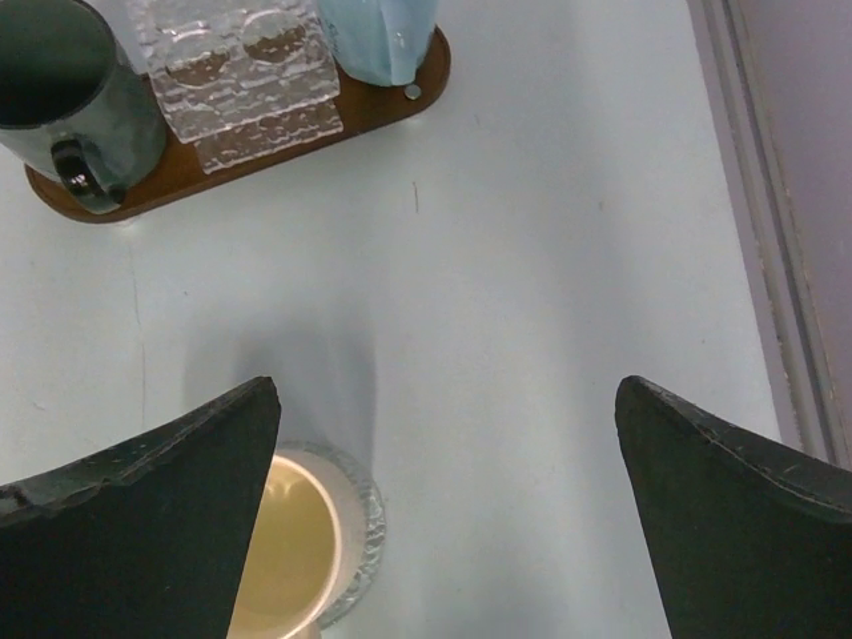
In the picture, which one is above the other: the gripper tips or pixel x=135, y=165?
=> pixel x=135, y=165
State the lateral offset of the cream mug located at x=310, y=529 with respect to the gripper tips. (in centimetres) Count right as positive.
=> -8.2
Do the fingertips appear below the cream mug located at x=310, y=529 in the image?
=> no
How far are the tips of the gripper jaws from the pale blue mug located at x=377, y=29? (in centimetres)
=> 26.5
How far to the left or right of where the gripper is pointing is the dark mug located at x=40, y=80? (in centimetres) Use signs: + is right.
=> -24.7
